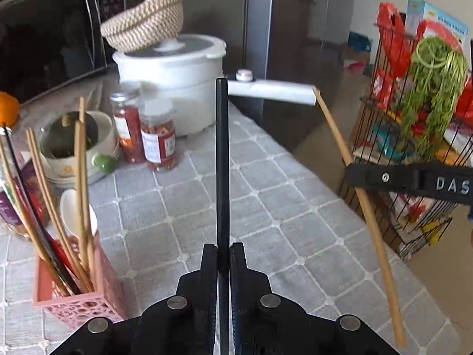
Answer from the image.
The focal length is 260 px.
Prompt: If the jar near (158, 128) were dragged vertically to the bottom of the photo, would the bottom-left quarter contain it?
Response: Yes.

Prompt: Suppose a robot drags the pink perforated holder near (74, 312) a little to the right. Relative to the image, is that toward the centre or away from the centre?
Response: Toward the centre.

